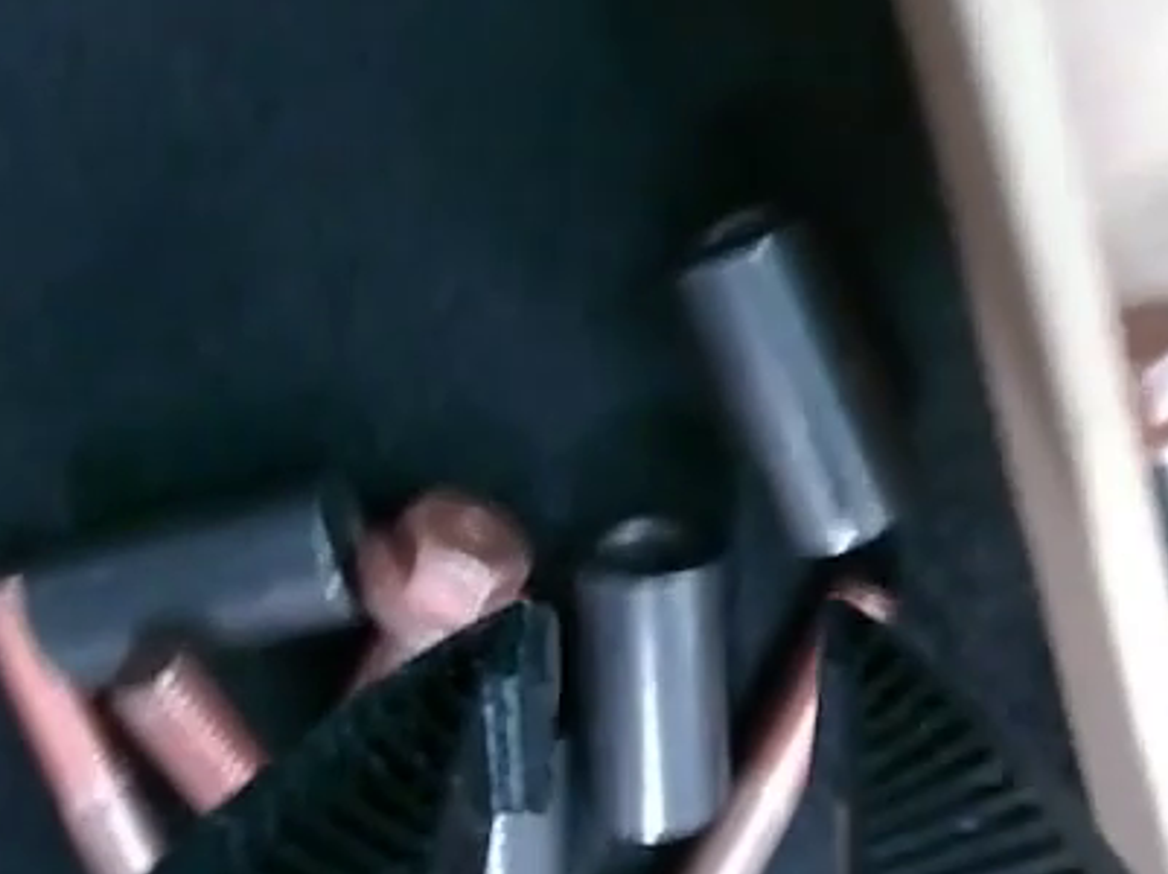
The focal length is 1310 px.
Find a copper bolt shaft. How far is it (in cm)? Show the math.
Position in the image: (184, 723)
Edge pixels: (151, 759), (225, 702)
Apparent size = sqrt((225 - 151)^2 + (759 - 702)^2) = 93 px
Real size ≈ 1.1 cm
Distance from the camera = focal length * real size / apparent size = 1310 * 1.1 / 93 = 15.5 cm
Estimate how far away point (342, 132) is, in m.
0.14
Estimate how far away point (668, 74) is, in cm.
13.6
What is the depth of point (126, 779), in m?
0.16
